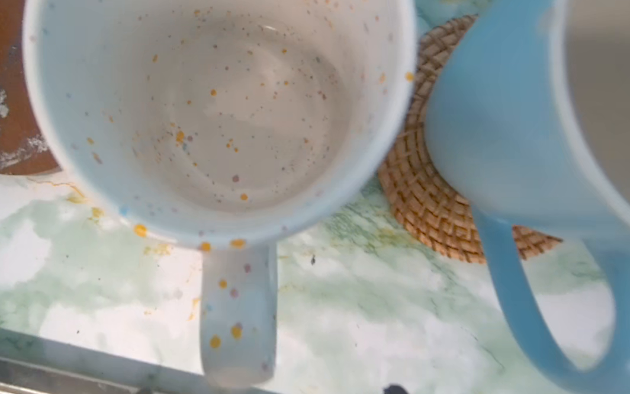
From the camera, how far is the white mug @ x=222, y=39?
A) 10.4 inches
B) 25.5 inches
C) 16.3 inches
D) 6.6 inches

D) 6.6 inches

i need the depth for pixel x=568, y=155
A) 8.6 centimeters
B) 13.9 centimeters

A) 8.6 centimeters

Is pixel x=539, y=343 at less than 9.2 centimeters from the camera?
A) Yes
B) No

B) No

